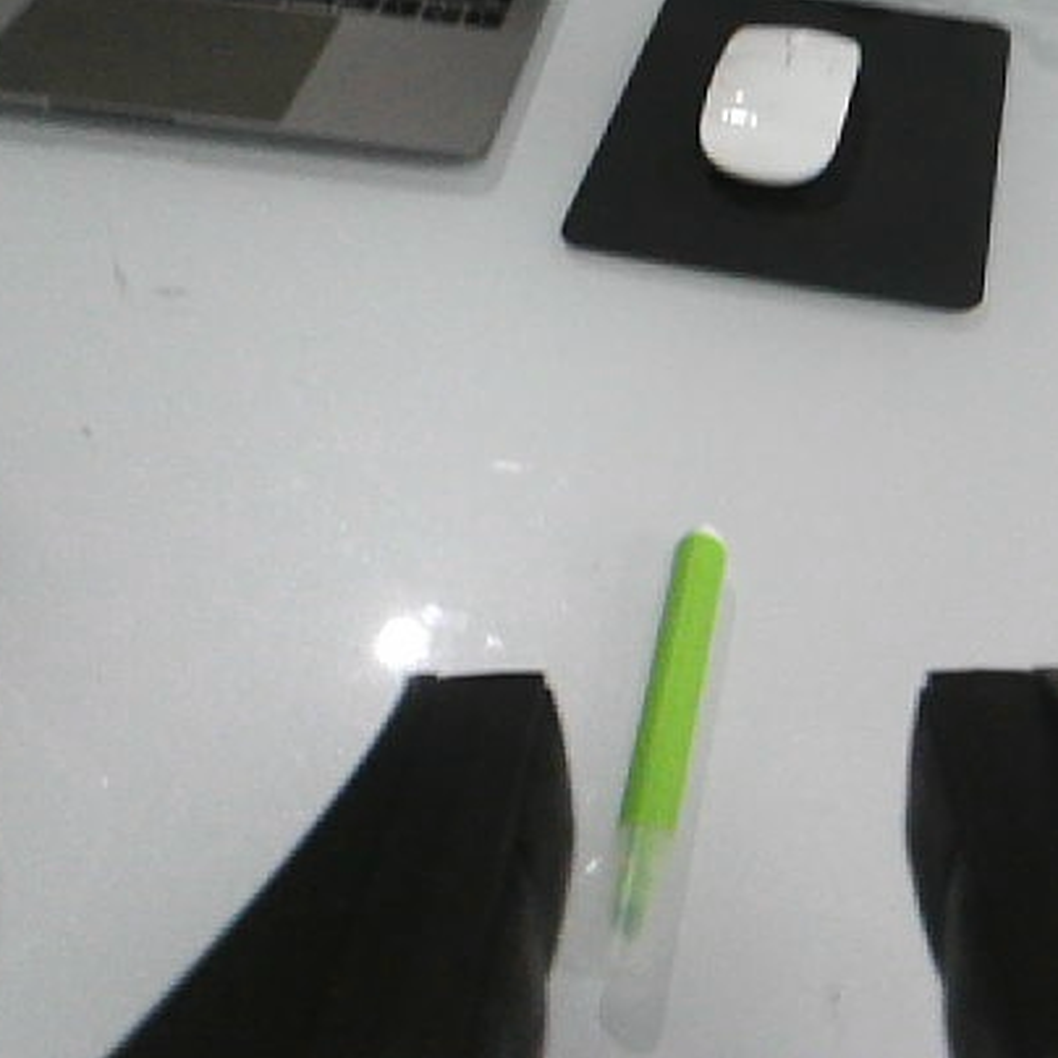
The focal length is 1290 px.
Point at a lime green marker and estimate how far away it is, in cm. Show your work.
Location: (658, 773)
Opposite edges: (626, 939), (707, 530)
Size in the image = sqrt((707 - 626)^2 + (939 - 530)^2) = 417 px
Actual size ≈ 11.8 cm
Distance = focal length * actual size / size in the image = 1290 * 11.8 / 417 = 36.5 cm
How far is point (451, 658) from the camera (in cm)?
37.5
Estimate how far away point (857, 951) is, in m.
0.325
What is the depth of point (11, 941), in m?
0.317
